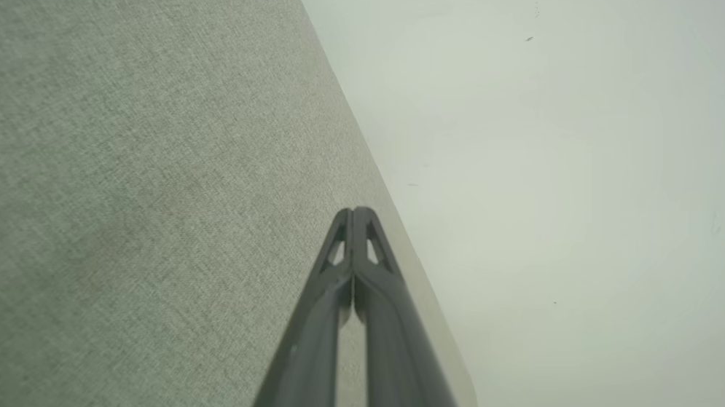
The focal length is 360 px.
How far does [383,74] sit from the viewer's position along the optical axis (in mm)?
583

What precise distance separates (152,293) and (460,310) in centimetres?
76.0

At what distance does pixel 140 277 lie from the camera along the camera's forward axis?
0.154 metres

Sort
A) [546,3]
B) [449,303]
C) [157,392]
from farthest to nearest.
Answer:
[449,303] > [546,3] > [157,392]

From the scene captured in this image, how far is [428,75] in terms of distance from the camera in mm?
579

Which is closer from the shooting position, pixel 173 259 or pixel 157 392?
pixel 157 392

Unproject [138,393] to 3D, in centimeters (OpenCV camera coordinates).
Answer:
(-9.3, 8.0, 14.0)

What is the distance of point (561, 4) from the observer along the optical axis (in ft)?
1.683

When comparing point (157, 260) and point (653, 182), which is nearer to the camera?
point (157, 260)

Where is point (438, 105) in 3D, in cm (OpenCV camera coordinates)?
(12.7, -16.5, 60.0)

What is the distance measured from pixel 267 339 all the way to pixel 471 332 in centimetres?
74.5

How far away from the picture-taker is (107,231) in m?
0.146

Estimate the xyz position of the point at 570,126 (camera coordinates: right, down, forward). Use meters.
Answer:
(0.346, -0.129, 0.597)

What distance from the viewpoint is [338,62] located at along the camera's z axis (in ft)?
1.894

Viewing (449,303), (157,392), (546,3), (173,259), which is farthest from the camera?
(449,303)

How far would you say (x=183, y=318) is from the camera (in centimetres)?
16.7

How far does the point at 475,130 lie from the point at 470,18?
176mm

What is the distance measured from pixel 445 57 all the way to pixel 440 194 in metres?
0.241

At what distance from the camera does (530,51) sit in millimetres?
550

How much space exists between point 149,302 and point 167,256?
0.023 m

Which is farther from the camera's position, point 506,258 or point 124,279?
point 506,258

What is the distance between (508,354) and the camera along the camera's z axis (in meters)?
0.868

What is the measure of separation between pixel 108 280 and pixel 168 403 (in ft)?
0.201
